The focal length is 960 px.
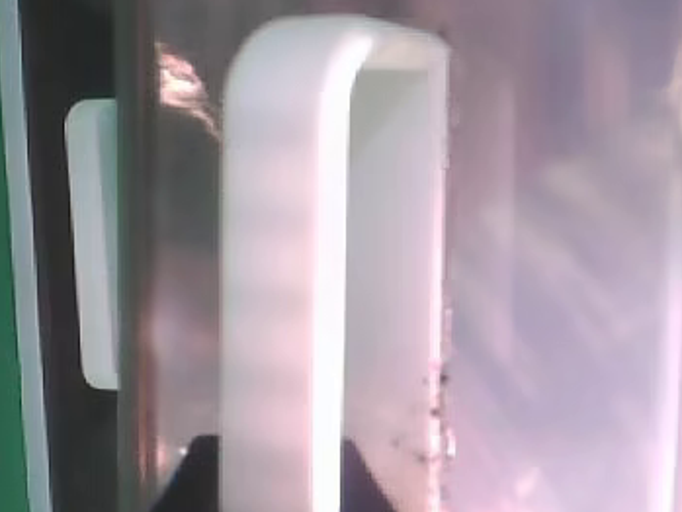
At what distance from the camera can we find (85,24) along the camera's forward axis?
1.144 ft

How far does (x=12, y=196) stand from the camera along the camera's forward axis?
1.261 feet

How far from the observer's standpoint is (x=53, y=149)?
0.361 metres

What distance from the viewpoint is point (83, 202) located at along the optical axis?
344mm

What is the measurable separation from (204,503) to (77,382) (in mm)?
289

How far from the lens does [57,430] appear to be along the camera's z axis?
0.380m

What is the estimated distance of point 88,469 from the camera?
14.73 inches

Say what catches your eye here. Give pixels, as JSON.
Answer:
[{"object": "pulled-out maroon drawer", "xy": [428, 169]}]

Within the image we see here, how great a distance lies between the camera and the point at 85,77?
0.350m

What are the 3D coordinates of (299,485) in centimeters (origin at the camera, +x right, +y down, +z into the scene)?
(-0.4, 2.2, 9.2)

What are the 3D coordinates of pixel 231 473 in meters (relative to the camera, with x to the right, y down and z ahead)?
(-0.010, 0.021, 0.092)

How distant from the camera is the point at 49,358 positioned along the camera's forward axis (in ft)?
1.236
